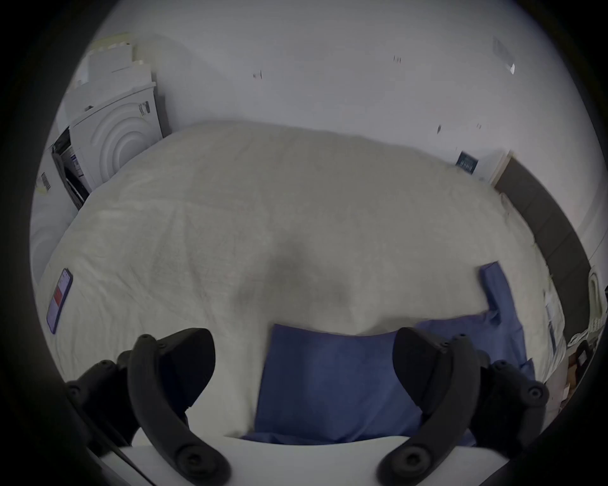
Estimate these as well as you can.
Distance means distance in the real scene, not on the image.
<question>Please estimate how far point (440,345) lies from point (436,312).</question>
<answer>~9.5 inches.</answer>
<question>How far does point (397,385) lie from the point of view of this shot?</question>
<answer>~6.2 inches.</answer>
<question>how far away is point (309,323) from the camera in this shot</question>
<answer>~8.2 inches.</answer>
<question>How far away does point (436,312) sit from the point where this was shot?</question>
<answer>~8.9 inches.</answer>
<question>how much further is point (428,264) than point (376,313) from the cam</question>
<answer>~2.4 inches.</answer>
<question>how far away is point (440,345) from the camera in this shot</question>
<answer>~2.1 inches.</answer>
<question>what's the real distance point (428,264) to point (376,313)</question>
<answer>~6.2 inches.</answer>
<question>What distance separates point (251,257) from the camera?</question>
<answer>~10.1 inches.</answer>
